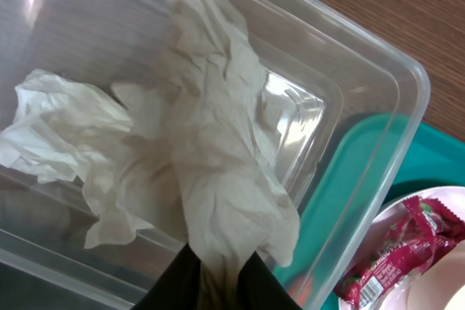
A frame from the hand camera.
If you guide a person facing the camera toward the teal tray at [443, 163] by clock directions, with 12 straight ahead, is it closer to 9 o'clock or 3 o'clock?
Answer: 9 o'clock
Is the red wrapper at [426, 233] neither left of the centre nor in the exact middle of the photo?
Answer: Yes
